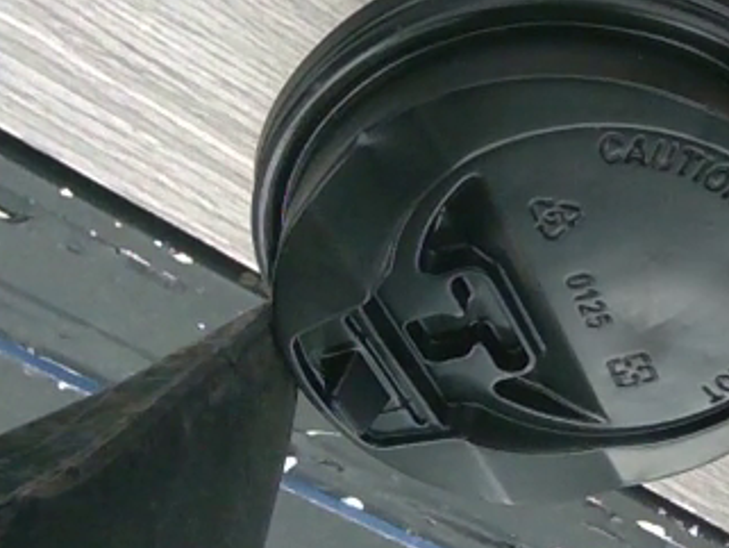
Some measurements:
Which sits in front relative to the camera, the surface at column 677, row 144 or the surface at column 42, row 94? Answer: The surface at column 677, row 144.
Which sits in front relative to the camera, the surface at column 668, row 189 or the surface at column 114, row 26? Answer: The surface at column 668, row 189.
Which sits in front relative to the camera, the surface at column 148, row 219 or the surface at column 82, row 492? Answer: The surface at column 82, row 492.
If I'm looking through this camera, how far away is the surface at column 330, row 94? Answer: 126 millimeters.
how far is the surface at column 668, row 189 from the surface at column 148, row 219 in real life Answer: 182 millimeters.
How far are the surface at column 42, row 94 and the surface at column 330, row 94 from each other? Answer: 148 millimeters.
